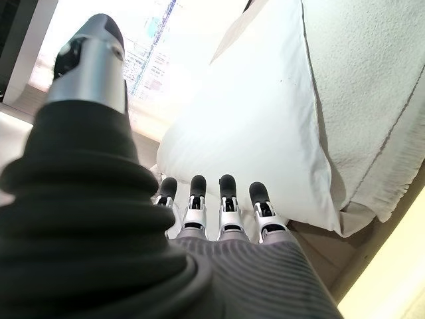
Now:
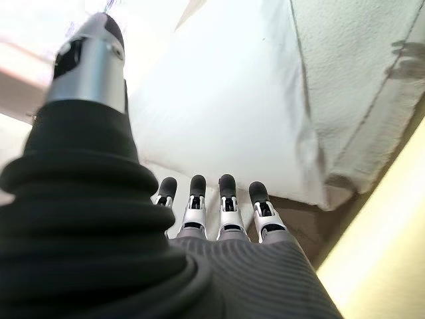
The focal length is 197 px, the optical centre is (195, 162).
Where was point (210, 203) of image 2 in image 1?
hidden
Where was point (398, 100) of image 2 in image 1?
[414, 132]
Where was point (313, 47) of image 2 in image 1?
[328, 85]
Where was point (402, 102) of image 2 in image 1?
[419, 134]
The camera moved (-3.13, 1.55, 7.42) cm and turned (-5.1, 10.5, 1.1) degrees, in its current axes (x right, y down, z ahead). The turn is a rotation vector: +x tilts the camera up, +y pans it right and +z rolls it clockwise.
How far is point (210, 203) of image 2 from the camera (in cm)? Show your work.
In image 1: hidden, so can't triangulate
Depth by eye ≈ 56.9 cm
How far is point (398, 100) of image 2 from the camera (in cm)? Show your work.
In image 1: (414, 132)
Lens distortion: too large to triangulate
Depth by eye ≈ 36.4 cm
